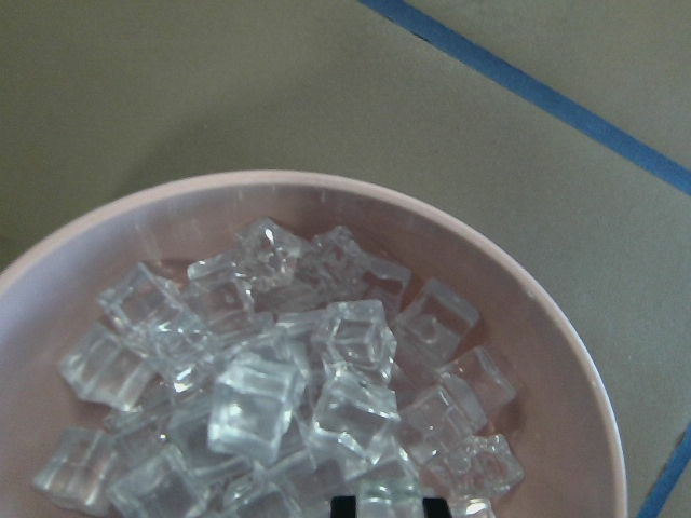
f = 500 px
(1) At what distance from the camera does pixel (458, 121) appear? Report lengths in millimeters. Answer in a sentence.
Solution: I'd say 260 millimeters.
(2) At what distance from the camera does pixel (662, 425) appear? Report lengths in millimeters. Answer in a sentence.
Solution: I'd say 275 millimeters.
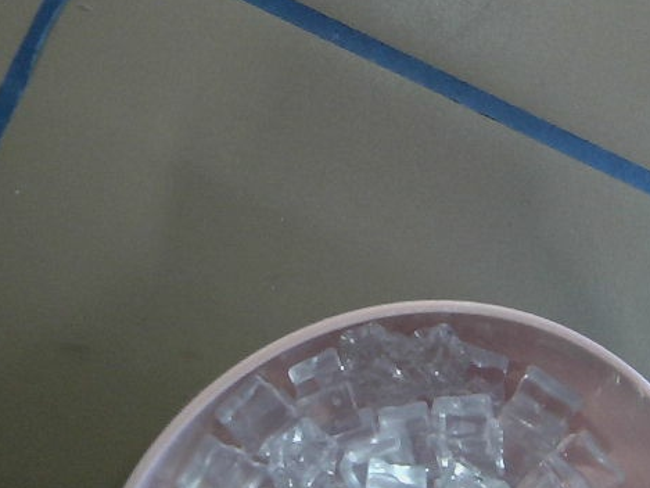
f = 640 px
(3) At what distance from the camera does pixel (290, 132) appear? Report lengths in millimeters. Answer in a sentence.
Solution: I'd say 283 millimeters.
(4) At what distance from the camera does pixel (151, 63) appear? Report lengths in millimeters. Answer in a sentence.
Solution: I'd say 279 millimeters.
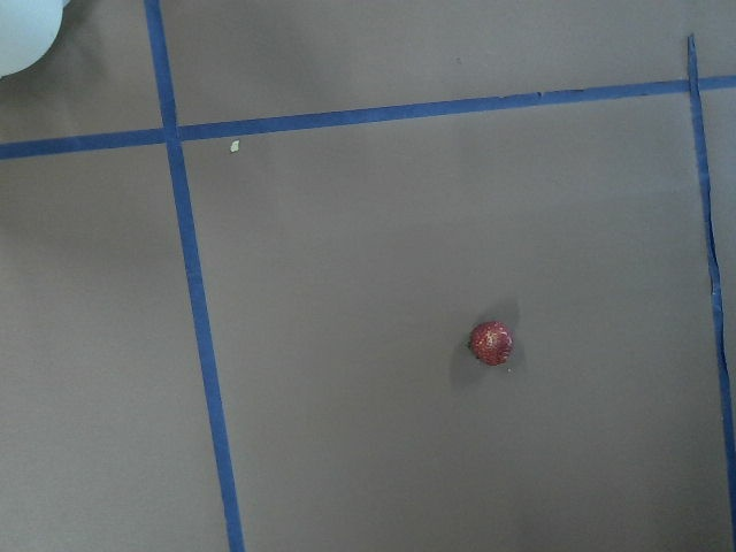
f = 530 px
(5) At what distance from the camera does pixel (497, 99) appear? Report lengths in millimeters. Answer in a sentence.
Solution: I'd say 392 millimeters.
(6) At what distance from the camera does pixel (69, 316) appear? Report lengths in millimeters. Answer in a sentence.
Solution: I'd say 342 millimeters.
